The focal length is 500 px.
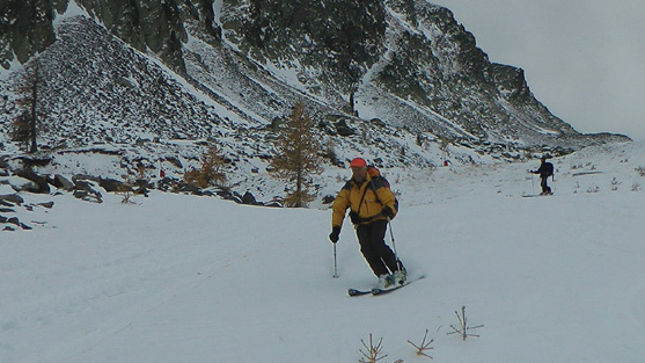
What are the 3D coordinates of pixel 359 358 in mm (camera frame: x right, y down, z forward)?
(270, 1241, 3520)

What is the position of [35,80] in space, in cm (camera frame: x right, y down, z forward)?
(-1852, -661, 3525)

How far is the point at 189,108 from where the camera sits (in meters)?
49.9

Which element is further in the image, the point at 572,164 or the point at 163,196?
the point at 572,164

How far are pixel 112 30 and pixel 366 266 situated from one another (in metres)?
62.4

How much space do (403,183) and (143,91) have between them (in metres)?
33.6

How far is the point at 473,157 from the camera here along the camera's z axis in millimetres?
43435

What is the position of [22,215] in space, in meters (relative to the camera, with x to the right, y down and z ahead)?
(-6.01, 0.67, 11.03)

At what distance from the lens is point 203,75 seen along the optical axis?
69024 millimetres

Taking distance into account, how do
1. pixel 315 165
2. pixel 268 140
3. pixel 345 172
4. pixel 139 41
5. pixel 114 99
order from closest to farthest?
pixel 315 165 → pixel 345 172 → pixel 268 140 → pixel 114 99 → pixel 139 41

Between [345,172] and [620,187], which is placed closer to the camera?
[620,187]

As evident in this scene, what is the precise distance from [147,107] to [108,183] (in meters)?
32.7

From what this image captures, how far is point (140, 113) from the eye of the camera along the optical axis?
45.5m

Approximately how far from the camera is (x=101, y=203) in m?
13.9

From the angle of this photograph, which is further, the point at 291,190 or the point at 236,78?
the point at 236,78

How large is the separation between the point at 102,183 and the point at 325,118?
3135 cm

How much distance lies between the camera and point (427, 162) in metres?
40.6

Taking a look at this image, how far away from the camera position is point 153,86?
2000 inches

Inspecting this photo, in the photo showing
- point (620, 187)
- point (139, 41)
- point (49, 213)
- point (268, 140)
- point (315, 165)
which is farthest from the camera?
point (139, 41)

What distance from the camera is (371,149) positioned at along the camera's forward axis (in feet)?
124

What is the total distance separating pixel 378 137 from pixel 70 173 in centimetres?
2294

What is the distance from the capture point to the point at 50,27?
167 ft

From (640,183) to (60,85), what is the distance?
144 ft
